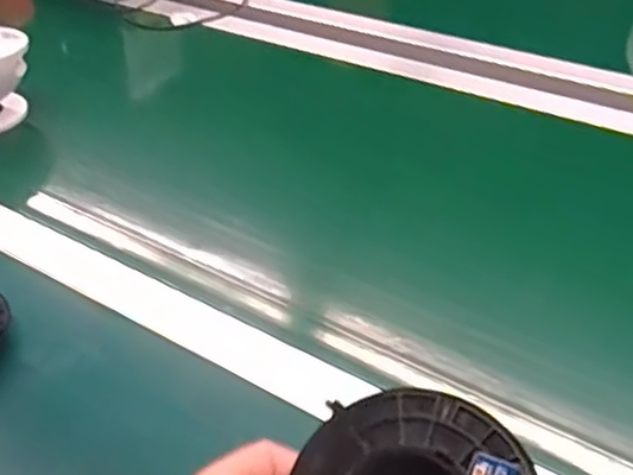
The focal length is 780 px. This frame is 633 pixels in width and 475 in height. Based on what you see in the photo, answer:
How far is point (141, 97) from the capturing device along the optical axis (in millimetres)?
1204

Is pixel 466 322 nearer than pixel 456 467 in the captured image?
No

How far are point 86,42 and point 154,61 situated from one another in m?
0.114

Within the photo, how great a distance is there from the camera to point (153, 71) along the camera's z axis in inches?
47.73

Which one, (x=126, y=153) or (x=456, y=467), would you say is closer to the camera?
(x=456, y=467)

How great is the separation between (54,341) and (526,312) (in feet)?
2.464

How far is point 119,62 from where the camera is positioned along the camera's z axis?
44.27 inches

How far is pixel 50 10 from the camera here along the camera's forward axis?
1.137 metres

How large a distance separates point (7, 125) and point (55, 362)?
38.3 cm

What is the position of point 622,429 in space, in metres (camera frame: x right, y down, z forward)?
(0.390, 0.246, 1.039)

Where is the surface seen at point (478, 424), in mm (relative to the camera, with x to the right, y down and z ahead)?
(64, 75, 321)

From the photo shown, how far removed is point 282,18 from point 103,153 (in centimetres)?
35.0

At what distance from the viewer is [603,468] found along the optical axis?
45.2 centimetres

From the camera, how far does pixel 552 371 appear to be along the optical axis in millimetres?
1086

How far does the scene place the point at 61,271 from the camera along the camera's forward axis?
0.833 meters

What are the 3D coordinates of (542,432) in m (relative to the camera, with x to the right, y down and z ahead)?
(0.130, 0.114, 0.469)

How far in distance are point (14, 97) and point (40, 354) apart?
1.274 ft

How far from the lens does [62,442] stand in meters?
0.452

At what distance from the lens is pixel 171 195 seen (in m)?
0.879

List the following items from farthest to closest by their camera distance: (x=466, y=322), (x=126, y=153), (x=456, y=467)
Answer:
1. (x=466, y=322)
2. (x=126, y=153)
3. (x=456, y=467)

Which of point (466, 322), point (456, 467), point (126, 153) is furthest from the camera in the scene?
point (466, 322)
